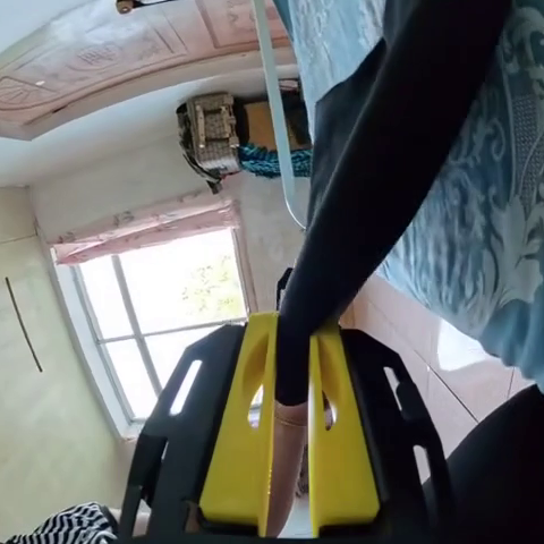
[request] Estimate the distance that separates the surface at (96, 424) and the surface at (44, 458).
[reply] About 3.2 feet.
[request] Distance from camera to the surface at (86, 163): does it exceed 20 feet? Write 1 for yes and 0 for no.
[reply] 0
[request] Looking at this photo, what's the depth of the surface at (184, 171)?
[reply] 9.9 feet.
[request] Can you see whether the surface at (44, 458) or the surface at (161, 427) is farther from the camera?
[reply] the surface at (44, 458)
